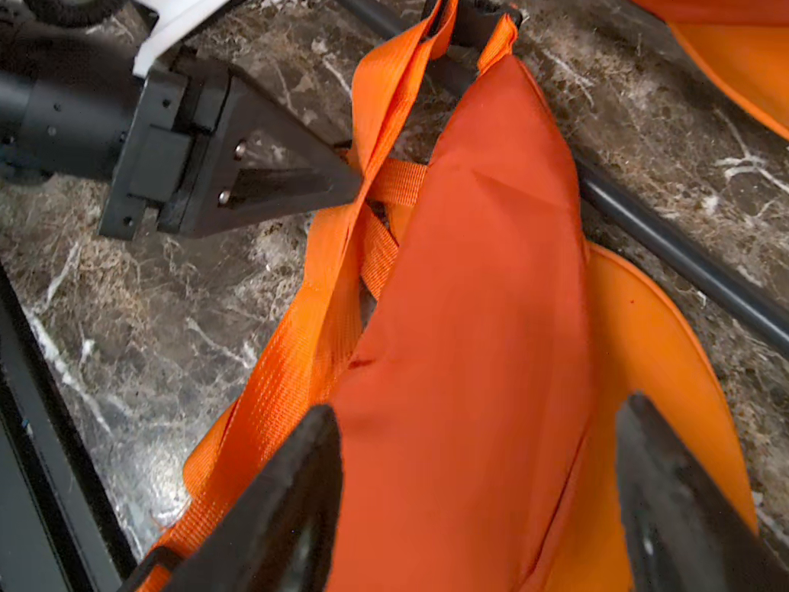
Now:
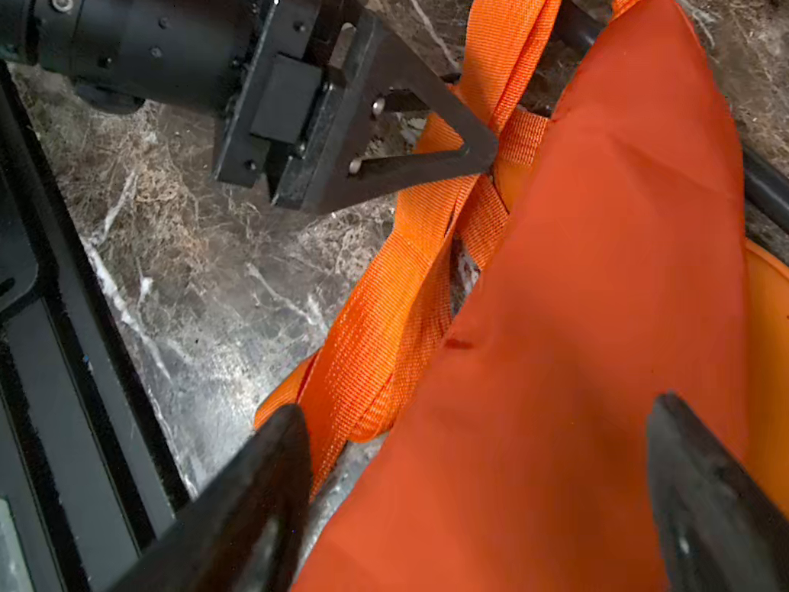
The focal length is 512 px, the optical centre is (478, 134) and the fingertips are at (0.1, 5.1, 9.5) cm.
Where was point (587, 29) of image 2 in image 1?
[461, 88]
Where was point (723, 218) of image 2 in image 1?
[565, 228]
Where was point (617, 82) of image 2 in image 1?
[476, 128]
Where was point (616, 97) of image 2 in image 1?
[476, 139]
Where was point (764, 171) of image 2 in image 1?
[628, 201]
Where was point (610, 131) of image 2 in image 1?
[472, 167]
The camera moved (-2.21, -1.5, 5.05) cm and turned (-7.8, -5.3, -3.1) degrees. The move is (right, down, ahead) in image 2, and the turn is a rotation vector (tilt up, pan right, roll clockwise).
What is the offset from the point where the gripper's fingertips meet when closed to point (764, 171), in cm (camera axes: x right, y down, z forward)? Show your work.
In image 1: (628, 201)
Lens distortion: small
Corrected for the turn = (628, 201) rotated by (7.8, 5.3, 3.1) degrees = (677, 141)
Shift in x = 677 − 764 = -87 px
Pixels from centre = 677 − 478 = 199 px
Depth = (focal length × move right − pixels from centre × move ahead) / shift = (512 × (-2.21) − 199 × 5.05) / (-87) = (-1131.52 − 1004.95) / (-87) = -2136.47 / (-87) = 24.6 cm
Right of the camera ≈ 13.8 cm
Down from the camera ≈ 1.6 cm
From the fingertips = (right, down, depth) − fingertips = (13.8, 1.6, 24.6) − (0.1, 5.1, 9.5) = (13.7, -3.5, 15.1) cm
Between the fingers? no
